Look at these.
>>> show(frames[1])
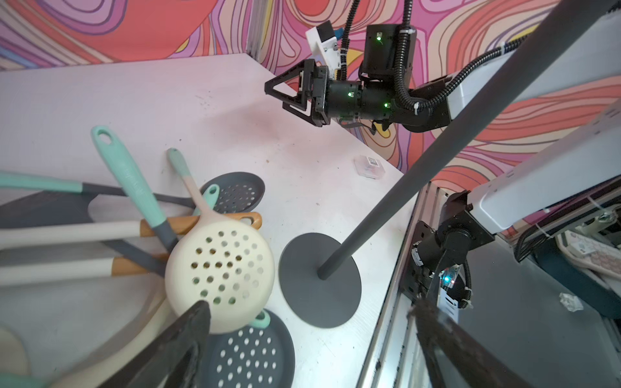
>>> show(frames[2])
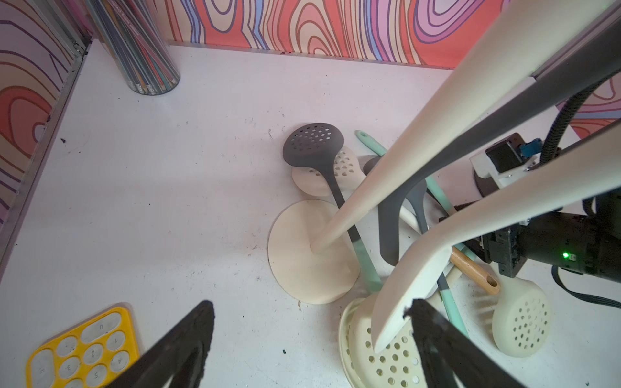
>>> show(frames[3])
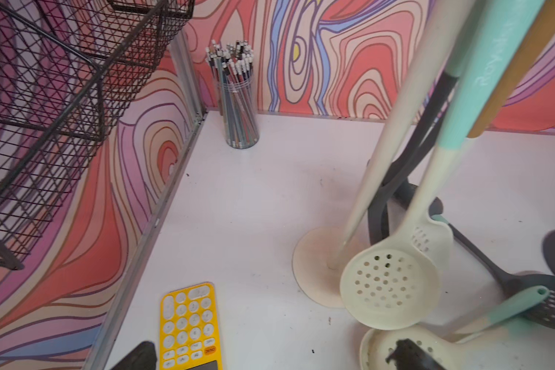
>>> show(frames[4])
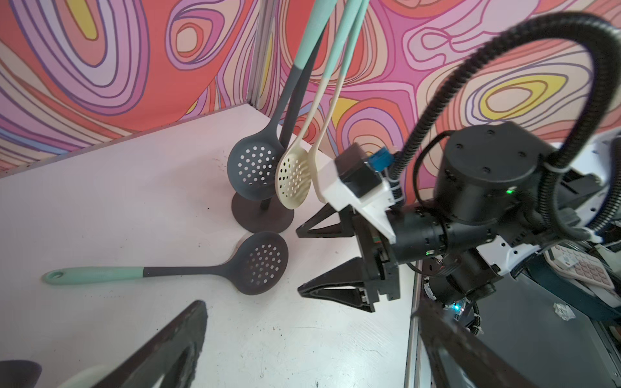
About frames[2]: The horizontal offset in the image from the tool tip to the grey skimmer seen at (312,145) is 0.2 cm to the right.
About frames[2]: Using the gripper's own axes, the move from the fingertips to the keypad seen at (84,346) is 23.2 cm to the left, 14.4 cm down and 6.8 cm forward.
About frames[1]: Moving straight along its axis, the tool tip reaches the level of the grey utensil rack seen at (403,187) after 11.2 cm.
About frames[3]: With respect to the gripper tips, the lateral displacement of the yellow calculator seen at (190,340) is 12.3 cm to the left.
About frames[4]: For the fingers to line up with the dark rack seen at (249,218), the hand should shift 13.1 cm to the left.
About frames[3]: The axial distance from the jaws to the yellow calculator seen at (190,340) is 18.4 cm.
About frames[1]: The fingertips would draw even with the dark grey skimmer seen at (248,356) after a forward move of 8.0 cm.
